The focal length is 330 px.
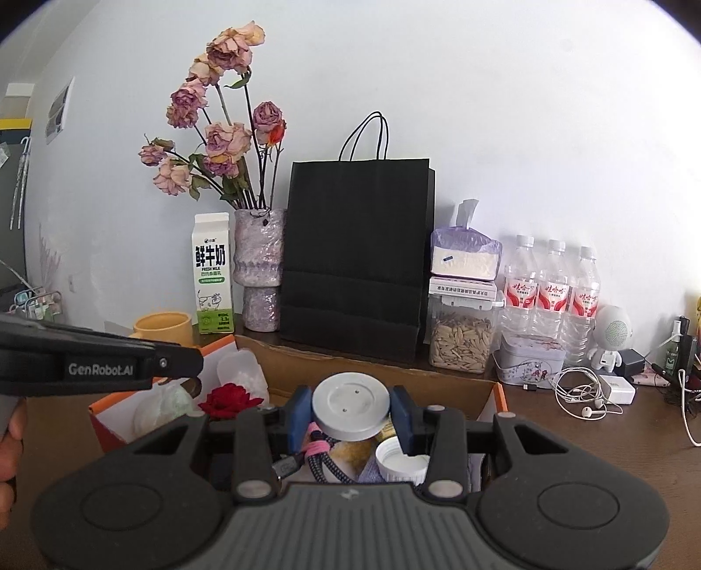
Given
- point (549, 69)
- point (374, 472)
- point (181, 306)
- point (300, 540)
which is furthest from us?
point (181, 306)

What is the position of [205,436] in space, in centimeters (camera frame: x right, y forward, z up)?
(-4.0, 7.9, -3.3)

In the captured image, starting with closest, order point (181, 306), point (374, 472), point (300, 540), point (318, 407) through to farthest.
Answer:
point (300, 540), point (318, 407), point (374, 472), point (181, 306)

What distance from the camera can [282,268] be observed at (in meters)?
0.582

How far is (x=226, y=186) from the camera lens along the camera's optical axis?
1.822ft

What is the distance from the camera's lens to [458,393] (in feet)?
1.054

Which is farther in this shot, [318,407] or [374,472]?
[374,472]

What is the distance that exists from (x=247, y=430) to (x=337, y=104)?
66.4cm

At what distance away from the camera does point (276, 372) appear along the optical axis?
15.45 inches

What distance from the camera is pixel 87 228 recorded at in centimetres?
97.8

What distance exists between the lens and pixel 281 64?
0.569 meters

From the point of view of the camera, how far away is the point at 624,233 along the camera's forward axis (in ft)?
1.408

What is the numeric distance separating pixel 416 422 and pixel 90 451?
0.342 metres

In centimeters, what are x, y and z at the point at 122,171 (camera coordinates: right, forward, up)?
(-78.6, 83.0, 49.6)

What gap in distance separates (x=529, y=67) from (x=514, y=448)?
676mm

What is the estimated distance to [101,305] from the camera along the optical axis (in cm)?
104.2

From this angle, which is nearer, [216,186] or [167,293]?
[216,186]

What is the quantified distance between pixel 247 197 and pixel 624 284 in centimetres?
72.7

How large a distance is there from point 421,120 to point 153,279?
0.854 m

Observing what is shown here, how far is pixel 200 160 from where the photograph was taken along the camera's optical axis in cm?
55.0

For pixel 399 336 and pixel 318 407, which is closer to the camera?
pixel 318 407

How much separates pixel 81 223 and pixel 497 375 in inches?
61.13

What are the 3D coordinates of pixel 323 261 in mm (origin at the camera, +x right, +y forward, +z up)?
(-47, 544, 92)
